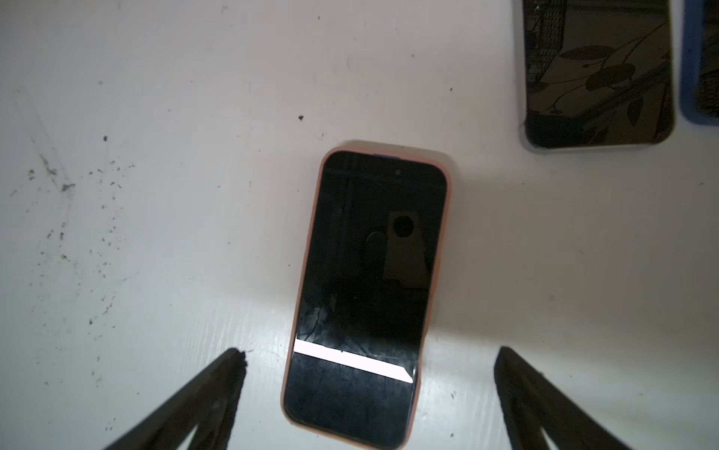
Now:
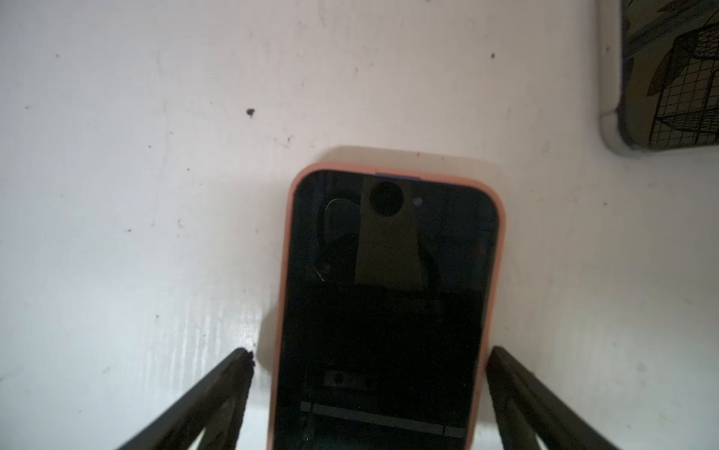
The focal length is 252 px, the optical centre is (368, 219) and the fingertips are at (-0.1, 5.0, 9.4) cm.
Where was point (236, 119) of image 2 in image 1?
[291, 121]
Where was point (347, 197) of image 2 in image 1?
[364, 184]
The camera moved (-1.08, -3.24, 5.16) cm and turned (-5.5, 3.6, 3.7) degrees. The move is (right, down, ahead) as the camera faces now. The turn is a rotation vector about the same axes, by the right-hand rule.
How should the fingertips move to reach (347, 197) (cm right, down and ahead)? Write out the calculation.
Match in image 1: (364, 184)
Lens distortion: small, but non-square pixels can throw off triangulation
Depth ≈ 8.9 cm
Right of the camera = (x - centre x) × depth / focal length = (347 - 368) × 8.9 / 252 = -0.7 cm
Down from the camera = (y - centre y) × depth / focal length = (197 - 219) × 8.9 / 252 = -0.8 cm
From the fingertips = (right, down, depth) - fingertips = (-0.7, -0.8, 8.9) - (-0.1, 5.0, 9.4) = (-0.6, -5.8, -0.5) cm
Is that point where the fingertips would close? no
